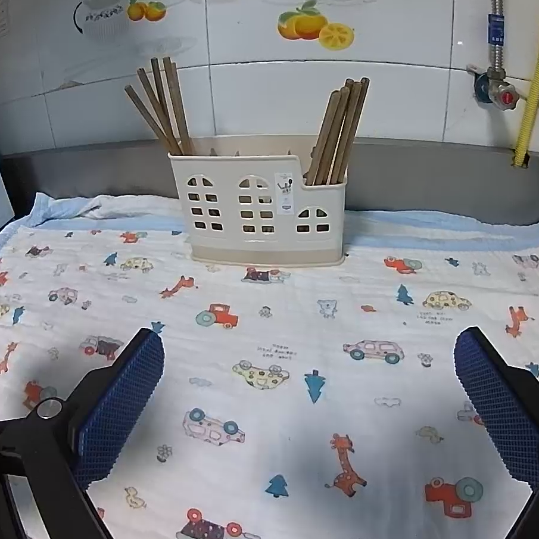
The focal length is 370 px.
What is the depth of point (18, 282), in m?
0.40
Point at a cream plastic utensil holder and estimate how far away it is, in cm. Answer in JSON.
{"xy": [249, 209], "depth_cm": 40.2}
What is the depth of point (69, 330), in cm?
33.8
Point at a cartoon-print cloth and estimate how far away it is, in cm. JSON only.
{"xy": [308, 449], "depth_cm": 24.5}
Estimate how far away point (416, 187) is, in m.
0.51
